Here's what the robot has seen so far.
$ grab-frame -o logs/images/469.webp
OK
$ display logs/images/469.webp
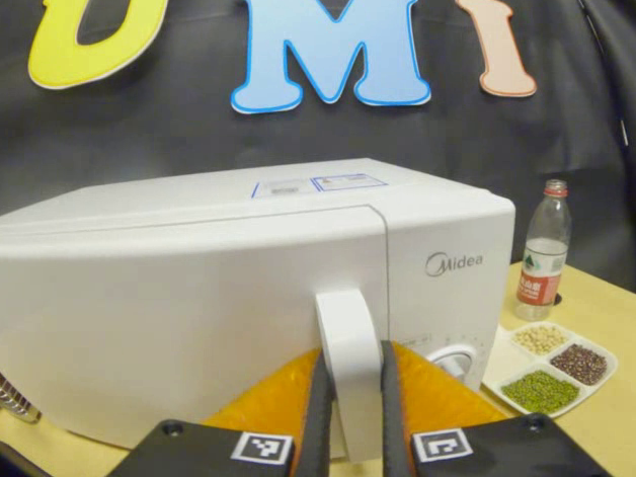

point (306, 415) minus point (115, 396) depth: -6.5 centimetres
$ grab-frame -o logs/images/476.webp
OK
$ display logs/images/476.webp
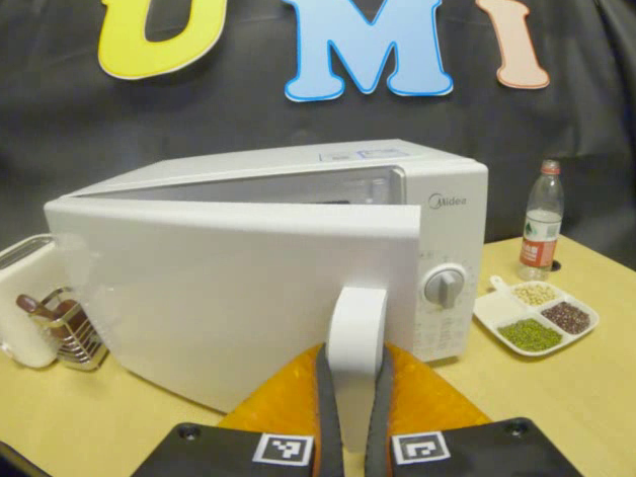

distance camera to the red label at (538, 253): 45.0 centimetres
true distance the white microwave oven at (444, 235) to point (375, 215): 15.8 centimetres
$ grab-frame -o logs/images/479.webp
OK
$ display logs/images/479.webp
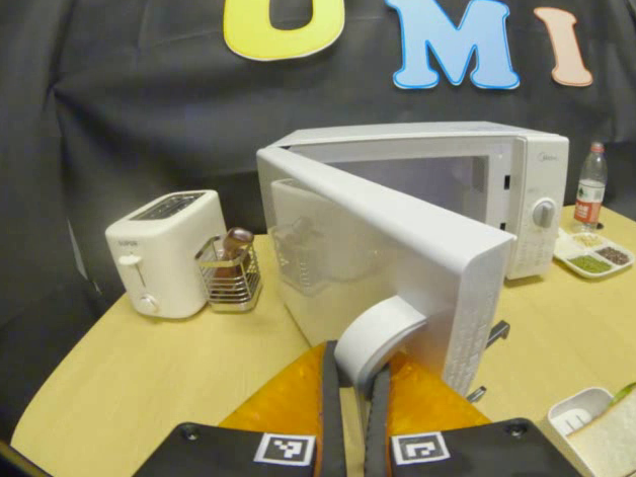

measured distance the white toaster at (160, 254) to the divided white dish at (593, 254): 76.1 centimetres
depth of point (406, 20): 59.5 centimetres
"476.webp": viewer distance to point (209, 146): 58.5 centimetres
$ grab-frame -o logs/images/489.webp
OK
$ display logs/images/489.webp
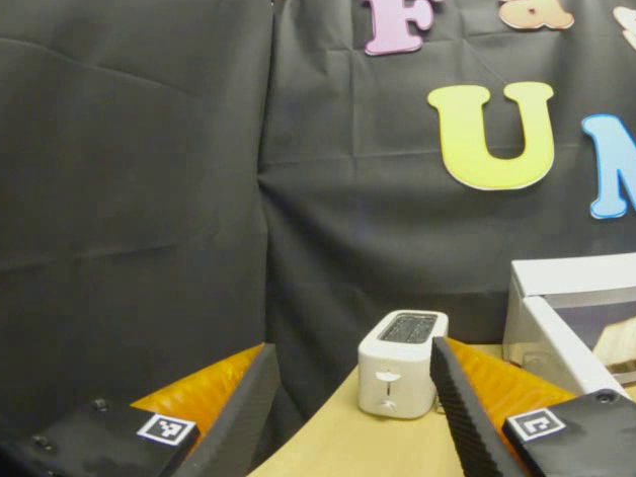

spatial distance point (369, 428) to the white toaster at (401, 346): 18.8 centimetres
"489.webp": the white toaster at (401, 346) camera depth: 48.9 centimetres
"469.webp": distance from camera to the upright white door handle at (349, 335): 12.5 centimetres
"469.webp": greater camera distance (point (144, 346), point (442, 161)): Point (442, 161)
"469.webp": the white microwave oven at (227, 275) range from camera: 13.4 centimetres
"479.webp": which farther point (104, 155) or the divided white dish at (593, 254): Point (104, 155)
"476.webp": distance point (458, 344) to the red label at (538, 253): 26.0 centimetres
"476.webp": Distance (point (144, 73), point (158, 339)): 57.2 centimetres
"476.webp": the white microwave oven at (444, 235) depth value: 26.7 centimetres
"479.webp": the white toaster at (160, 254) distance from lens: 43.2 centimetres
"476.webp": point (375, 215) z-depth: 13.4 centimetres
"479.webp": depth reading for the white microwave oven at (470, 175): 45.9 centimetres
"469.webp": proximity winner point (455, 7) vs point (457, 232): Point (457, 232)
